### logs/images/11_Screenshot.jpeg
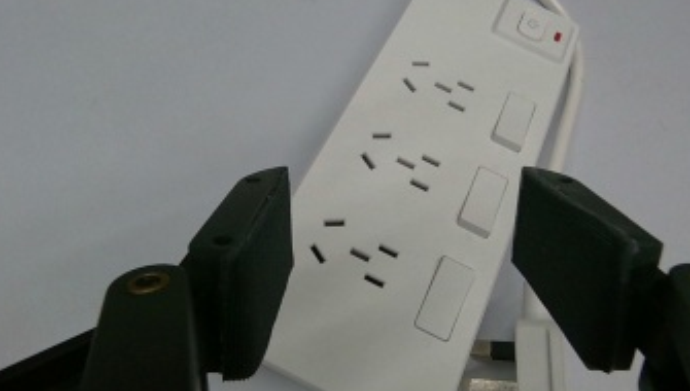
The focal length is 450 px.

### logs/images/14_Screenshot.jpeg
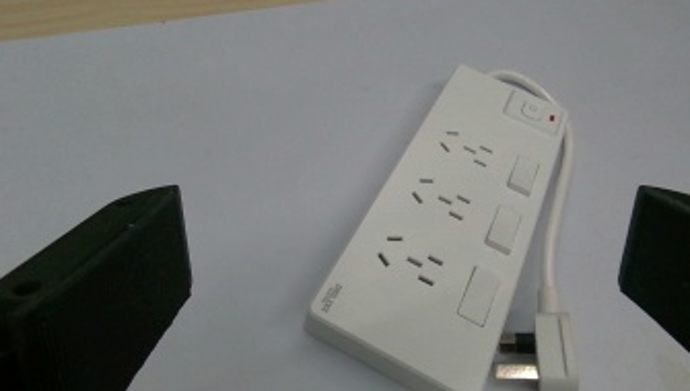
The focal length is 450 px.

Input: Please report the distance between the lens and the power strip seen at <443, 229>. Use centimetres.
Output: 23.5 cm.
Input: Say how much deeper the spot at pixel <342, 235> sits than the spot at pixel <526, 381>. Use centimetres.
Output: 3.9 cm.
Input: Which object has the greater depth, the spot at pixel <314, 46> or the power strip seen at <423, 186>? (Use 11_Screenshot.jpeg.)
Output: The spot at pixel <314, 46>.
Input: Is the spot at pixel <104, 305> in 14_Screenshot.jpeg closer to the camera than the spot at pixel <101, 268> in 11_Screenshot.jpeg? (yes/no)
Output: Yes.
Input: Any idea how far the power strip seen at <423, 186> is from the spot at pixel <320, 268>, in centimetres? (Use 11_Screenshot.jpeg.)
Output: 5.4 cm.
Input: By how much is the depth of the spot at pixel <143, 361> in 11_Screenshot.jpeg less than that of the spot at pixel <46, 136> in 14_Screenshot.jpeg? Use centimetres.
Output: 21.6 cm.
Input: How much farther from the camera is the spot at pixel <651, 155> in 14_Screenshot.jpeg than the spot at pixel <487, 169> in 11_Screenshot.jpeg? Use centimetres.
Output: 13.1 cm.
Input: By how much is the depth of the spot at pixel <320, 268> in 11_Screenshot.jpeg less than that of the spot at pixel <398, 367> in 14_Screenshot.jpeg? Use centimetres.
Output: 3.1 cm.
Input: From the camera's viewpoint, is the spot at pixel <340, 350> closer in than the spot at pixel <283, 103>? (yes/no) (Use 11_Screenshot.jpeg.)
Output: Yes.
